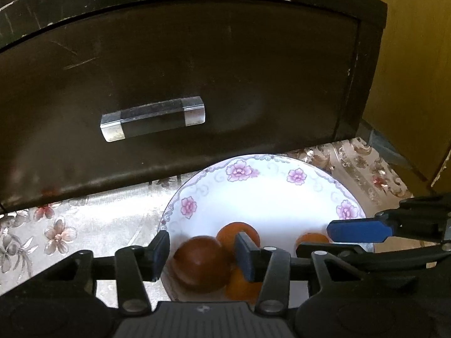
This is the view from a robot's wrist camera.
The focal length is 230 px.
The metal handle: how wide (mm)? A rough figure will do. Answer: 25 mm
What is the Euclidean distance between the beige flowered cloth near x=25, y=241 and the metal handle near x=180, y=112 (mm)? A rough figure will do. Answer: 219 mm
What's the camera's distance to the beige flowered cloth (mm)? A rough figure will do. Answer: 200 mm
